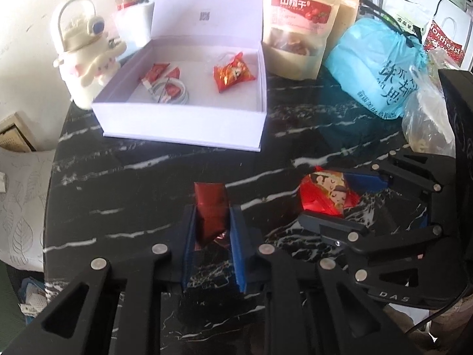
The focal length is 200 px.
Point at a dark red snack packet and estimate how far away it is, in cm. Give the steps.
Pixel: (211, 195)
Opposite edges: (211, 183), (213, 240)
Apparent size = sqrt((213 - 211)^2 + (240 - 183)^2) = 57 px
True size: about 3.3 cm
Distance from the camera = focal length * true size / apparent size = 200 * 3.3 / 57 = 11.6 cm
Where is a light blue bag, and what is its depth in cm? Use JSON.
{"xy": [370, 62], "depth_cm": 22.4}
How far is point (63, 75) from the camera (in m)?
0.228
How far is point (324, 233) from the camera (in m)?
0.109
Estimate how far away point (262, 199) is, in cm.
19.9
